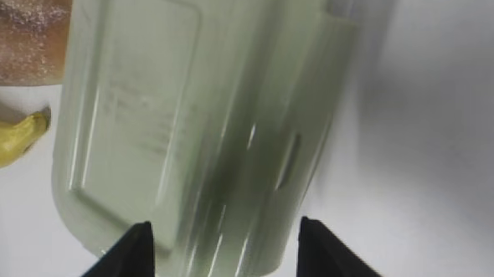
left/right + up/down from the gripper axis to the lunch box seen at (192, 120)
left by 1.0 cm, then up by 3.0 cm
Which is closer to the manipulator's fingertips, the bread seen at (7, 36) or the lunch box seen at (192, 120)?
lunch box
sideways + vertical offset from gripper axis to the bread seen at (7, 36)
left by 10.5 cm, then up by 4.6 cm
